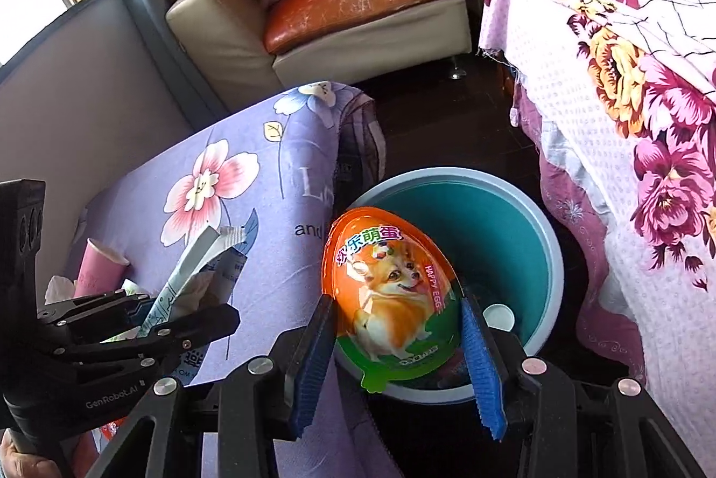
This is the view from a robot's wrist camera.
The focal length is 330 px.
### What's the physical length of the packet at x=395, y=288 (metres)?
0.072

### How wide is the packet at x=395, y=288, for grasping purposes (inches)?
1.8

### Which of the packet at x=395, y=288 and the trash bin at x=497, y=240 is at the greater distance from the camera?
trash bin

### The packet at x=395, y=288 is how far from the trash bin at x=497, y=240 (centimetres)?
29.8

